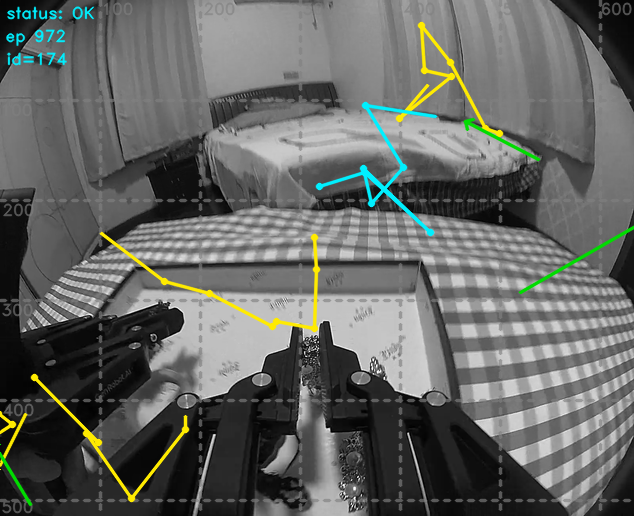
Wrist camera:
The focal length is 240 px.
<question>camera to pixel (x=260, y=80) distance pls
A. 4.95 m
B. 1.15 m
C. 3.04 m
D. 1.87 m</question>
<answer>D</answer>
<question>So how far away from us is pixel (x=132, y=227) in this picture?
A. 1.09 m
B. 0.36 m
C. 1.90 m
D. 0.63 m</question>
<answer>C</answer>
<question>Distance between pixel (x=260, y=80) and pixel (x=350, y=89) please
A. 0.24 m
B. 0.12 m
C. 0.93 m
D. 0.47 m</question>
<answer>C</answer>
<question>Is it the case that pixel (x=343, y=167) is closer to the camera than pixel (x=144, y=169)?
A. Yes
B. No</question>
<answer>A</answer>
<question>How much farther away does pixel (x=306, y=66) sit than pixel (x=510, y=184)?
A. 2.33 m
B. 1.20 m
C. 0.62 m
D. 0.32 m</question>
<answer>B</answer>
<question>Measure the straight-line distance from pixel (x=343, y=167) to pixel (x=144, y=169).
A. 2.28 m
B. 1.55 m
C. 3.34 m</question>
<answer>A</answer>
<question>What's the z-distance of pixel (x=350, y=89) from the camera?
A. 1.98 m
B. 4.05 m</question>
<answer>A</answer>
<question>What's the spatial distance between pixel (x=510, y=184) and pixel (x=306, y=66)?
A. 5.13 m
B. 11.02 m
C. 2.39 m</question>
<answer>C</answer>
